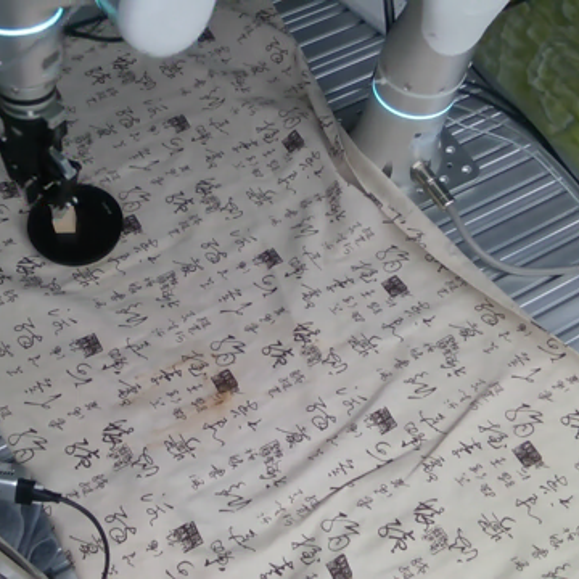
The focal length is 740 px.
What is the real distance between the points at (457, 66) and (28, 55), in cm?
56.7
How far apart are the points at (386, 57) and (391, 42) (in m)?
0.02
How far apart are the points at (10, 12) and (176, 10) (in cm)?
17.3
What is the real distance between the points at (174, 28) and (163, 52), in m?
0.03
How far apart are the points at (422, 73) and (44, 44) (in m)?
0.51
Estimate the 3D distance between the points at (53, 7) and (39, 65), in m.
0.07
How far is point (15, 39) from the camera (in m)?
0.77
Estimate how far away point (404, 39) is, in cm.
98.5
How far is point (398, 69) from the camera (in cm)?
102.4
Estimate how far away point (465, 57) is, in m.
0.99
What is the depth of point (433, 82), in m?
1.02
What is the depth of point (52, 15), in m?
0.77
